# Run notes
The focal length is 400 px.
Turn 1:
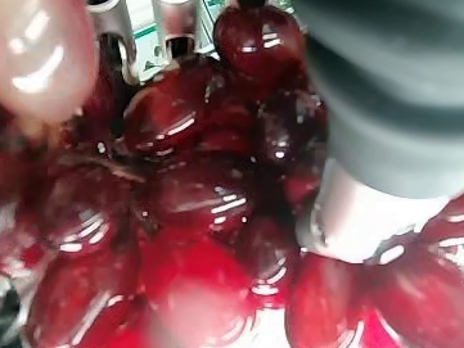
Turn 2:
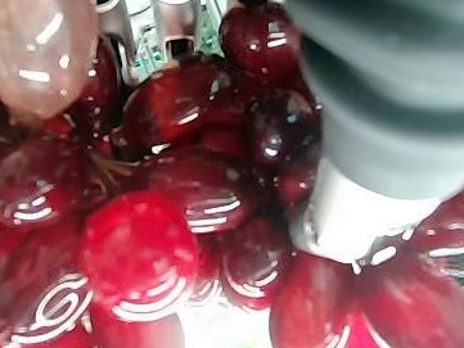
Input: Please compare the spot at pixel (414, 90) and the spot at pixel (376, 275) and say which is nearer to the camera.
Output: The spot at pixel (414, 90) is nearer the lens.
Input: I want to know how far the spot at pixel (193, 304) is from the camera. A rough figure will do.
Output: The depth is 117 millimeters.
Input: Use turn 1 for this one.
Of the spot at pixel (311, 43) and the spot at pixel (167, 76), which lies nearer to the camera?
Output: The spot at pixel (311, 43) is closer.
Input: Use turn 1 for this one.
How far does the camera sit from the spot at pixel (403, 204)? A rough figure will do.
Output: That's 72 millimeters.
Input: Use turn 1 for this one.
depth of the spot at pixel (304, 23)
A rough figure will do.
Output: I'd say 65 millimeters.
